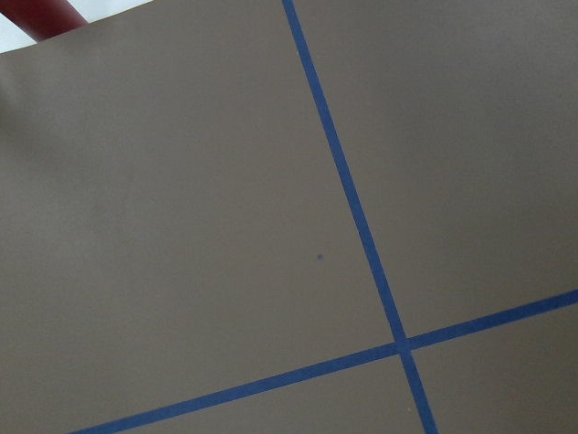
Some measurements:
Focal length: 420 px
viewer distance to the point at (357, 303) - 0.36 m
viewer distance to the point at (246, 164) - 0.40 m
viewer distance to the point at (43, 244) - 0.41 m
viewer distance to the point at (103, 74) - 0.43 m
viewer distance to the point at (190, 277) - 0.38 m
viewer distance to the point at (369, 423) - 0.35 m
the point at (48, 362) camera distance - 0.39 m
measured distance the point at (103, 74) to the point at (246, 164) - 0.18 m
